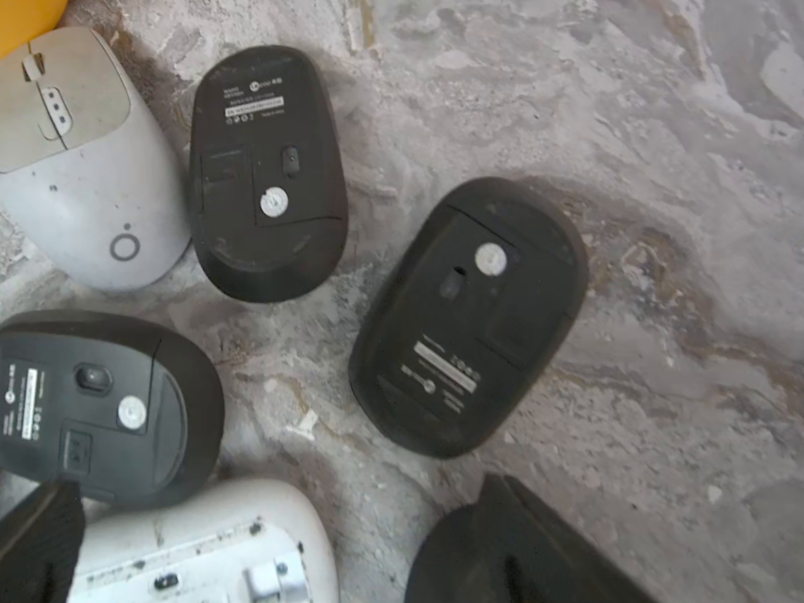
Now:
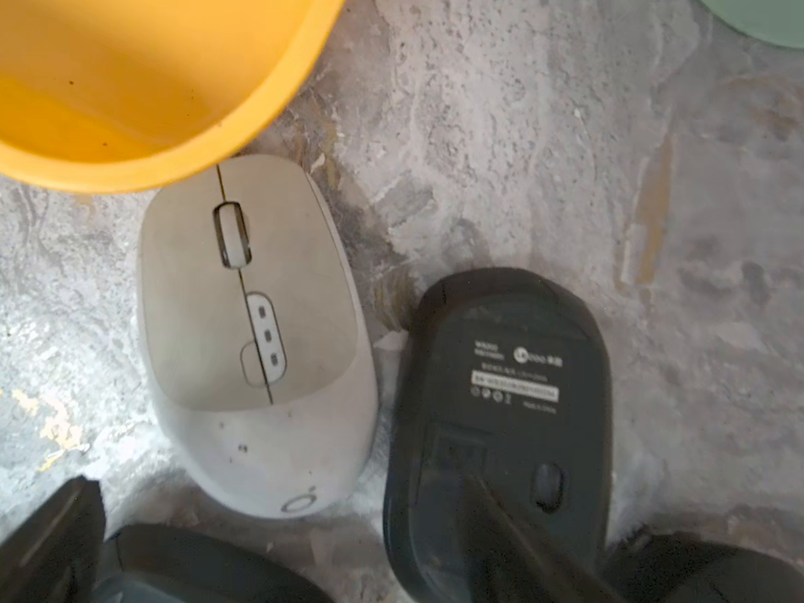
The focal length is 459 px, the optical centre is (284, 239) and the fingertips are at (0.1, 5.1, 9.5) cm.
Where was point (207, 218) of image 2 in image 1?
[17, 66]
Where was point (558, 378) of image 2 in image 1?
[281, 90]
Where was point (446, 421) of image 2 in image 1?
[213, 149]
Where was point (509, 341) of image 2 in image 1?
[244, 80]
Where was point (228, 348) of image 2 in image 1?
[29, 121]
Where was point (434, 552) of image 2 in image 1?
[220, 236]
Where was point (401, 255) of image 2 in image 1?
[188, 80]
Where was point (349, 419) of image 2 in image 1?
[137, 164]
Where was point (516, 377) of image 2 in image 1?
[254, 101]
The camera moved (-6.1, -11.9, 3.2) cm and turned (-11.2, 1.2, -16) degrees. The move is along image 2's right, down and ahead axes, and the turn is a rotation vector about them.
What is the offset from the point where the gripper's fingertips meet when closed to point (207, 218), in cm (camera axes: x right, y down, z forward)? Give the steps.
Match in image 1: (17, 66)
Lens distortion: small
Without the rotation = (17, 66) rotated by (11.2, -1.2, 16) degrees = (51, -129)
Parallax in y = -129 - 218 = -347 px
Pixels from centre = -129 - 239 = -368 px
Depth = (focal length * move down - pixels from centre * move ahead) / parallax = (459 * (-11.9) - (-368) * 3.2) / (-347) = (-5462.1 - (-1177.6)) / (-347) = -4284.5 / (-347) = 12.3 cm
Right of the camera = (x - centre x) * depth / focal length = (207 - 284) * 12.3 / 459 = -2.1 cm
Down from the camera = (y - centre y) * depth / focal length = (218 - 239) * 12.3 / 459 = -0.6 cm
From the fingertips = (right, down, depth) - fingertips = (-2.1, -0.6, 12.3) - (0.1, 5.1, 9.5) = (-2.2, -5.7, 2.8) cm
Is that point where the fingertips would close? no
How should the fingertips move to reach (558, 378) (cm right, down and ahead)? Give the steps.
Match in image 1: (281, 90)
Lens distortion: small
Without the rotation = (281, 90) rotated by (11.2, -1.2, 16) degrees = (329, -12)
Parallax in y = -12 - 378 = -390 px
Pixels from centre = -12 - 239 = -251 px
Depth = (focal length * move down - pixels from centre * move ahead) / parallax = (459 * (-11.9) - (-251) * 3.2) / (-390) = (-5462.1 - (-803.2)) / (-390) = -4658.9 / (-390) = 11.9 cm
Right of the camera: about 7.2 cm
Down from the camera: about 3.4 cm
From the fingertips = (right, down, depth) - fingertips = (7.2, 3.4, 11.9) - (0.1, 5.1, 9.5) = (7.1, -1.7, 2.4) cm
Is that point where the fingertips would close? no
